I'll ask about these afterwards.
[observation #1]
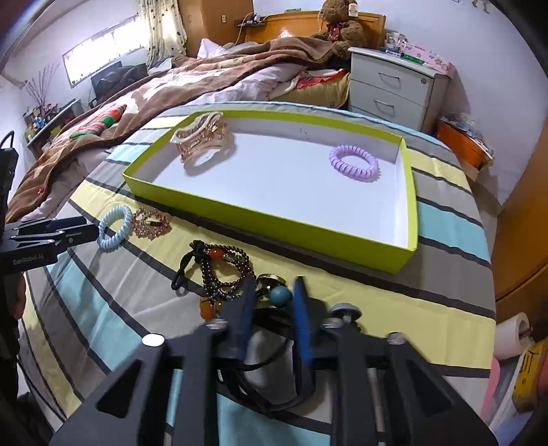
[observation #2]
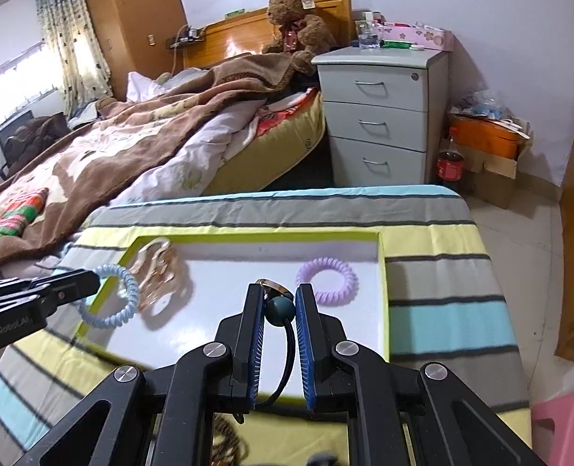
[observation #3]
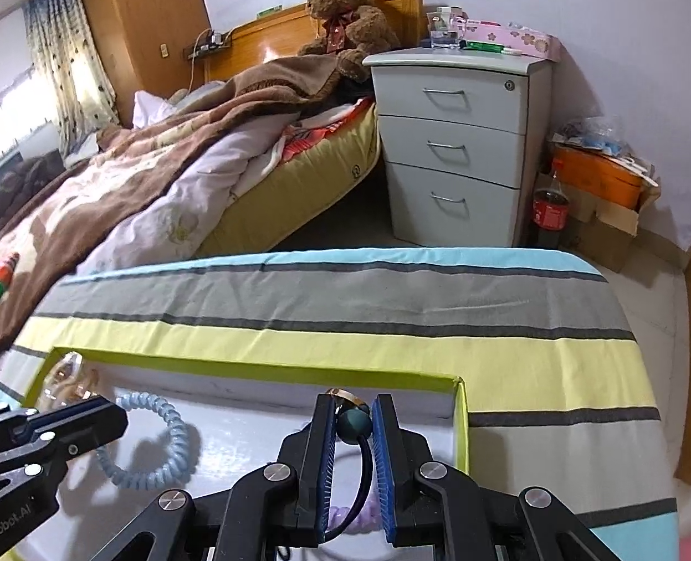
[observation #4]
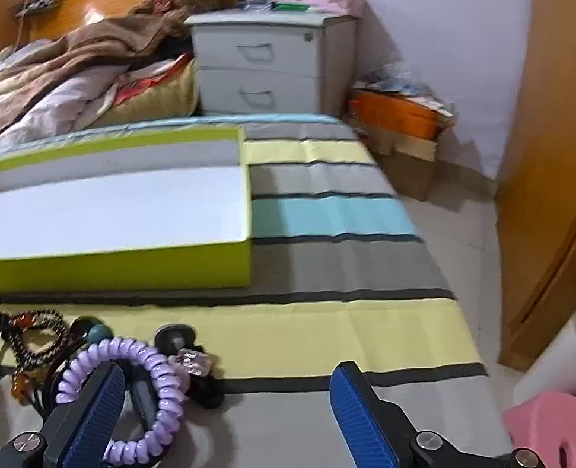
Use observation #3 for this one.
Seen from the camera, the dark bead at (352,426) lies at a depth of 11 cm.
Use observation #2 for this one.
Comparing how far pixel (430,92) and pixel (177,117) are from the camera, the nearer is pixel (430,92).
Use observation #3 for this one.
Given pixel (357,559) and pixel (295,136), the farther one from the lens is pixel (295,136).
